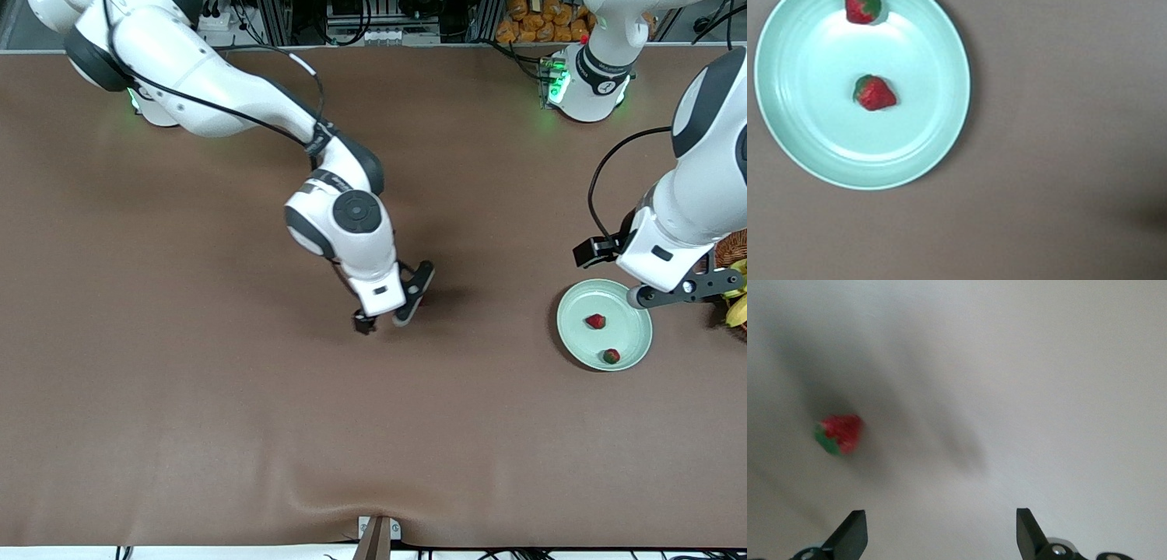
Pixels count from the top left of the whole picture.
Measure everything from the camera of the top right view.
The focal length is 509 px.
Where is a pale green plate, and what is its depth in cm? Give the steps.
Location: (817, 115)
Opposite edges: (787, 154), (937, 4)
Apparent span = √((937 − 787)² + (154 − 4)²) = 212 px
Actual span ≈ 19.9 cm
Depth = focal length × actual span / apparent span = 509 × 19.9 / 212 = 47.8 cm
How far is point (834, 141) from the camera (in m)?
0.493
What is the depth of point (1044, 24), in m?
0.449
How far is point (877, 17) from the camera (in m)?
0.440
